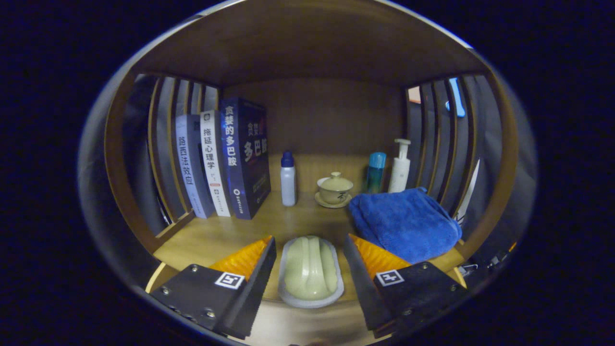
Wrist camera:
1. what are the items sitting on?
They're on a wooden shelf with slatted sides.
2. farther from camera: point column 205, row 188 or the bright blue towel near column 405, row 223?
point column 205, row 188
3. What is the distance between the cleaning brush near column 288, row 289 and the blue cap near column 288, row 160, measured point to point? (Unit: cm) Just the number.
27.9
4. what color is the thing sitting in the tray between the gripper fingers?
pale green
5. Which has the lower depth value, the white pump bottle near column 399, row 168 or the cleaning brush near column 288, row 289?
cleaning brush
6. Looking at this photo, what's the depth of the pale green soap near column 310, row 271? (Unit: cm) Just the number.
12.6
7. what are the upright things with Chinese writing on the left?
They're books standing on end.
